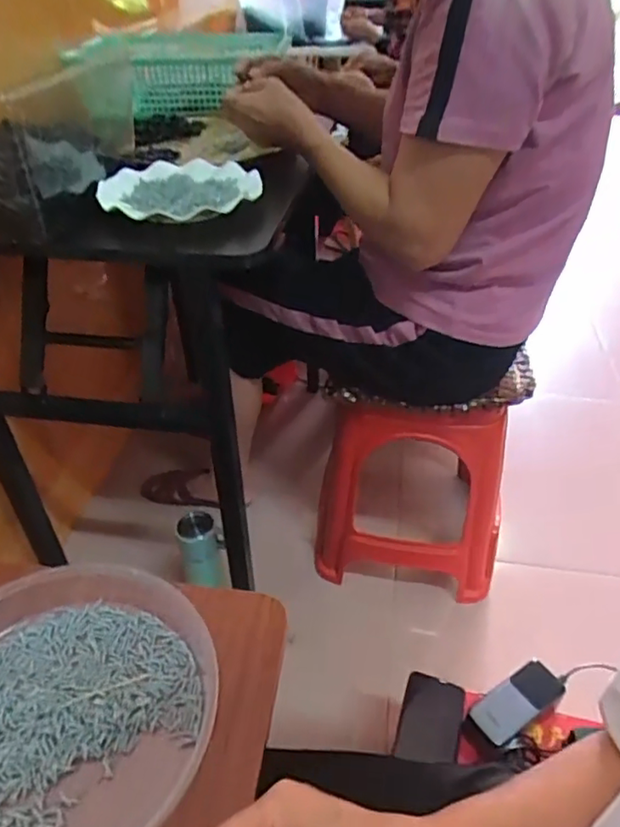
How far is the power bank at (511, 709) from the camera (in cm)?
73.5
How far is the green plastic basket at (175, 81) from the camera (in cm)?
111.0
